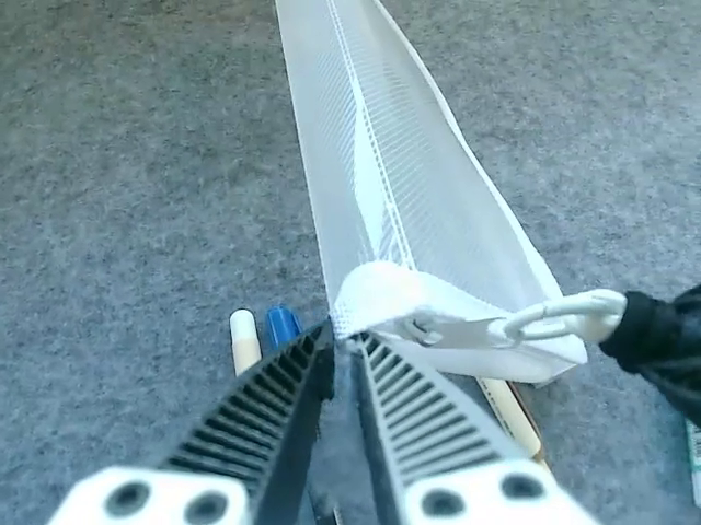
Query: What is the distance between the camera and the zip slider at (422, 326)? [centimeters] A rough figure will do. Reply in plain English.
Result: The range from the camera to the zip slider at (422, 326) is 12 centimeters.
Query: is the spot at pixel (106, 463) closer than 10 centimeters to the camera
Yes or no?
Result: No.
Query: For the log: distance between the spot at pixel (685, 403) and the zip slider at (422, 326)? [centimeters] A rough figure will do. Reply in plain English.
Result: The actual distance between the spot at pixel (685, 403) and the zip slider at (422, 326) is close to 6 centimeters.
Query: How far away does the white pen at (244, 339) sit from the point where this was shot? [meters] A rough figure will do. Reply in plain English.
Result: The white pen at (244, 339) is at a depth of 0.22 meters.
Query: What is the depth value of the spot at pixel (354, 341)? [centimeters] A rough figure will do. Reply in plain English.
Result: From the viewpoint of this photo, the spot at pixel (354, 341) is 12 centimeters away.
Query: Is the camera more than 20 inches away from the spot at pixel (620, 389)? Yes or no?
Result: No.
